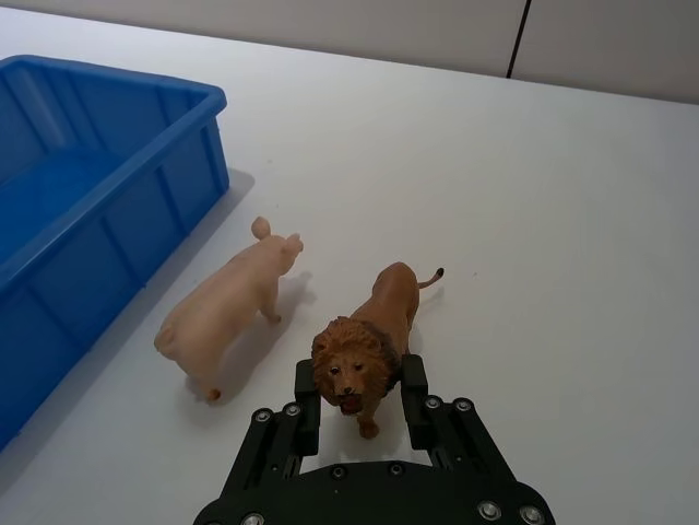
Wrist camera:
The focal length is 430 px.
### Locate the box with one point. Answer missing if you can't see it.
<121, 81>

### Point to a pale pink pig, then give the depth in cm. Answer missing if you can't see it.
<223, 311>, 18.9 centimetres

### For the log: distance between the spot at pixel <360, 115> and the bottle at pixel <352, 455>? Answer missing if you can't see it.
missing

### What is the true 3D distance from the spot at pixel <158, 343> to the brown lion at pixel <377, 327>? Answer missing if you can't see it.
about 9.3 centimetres

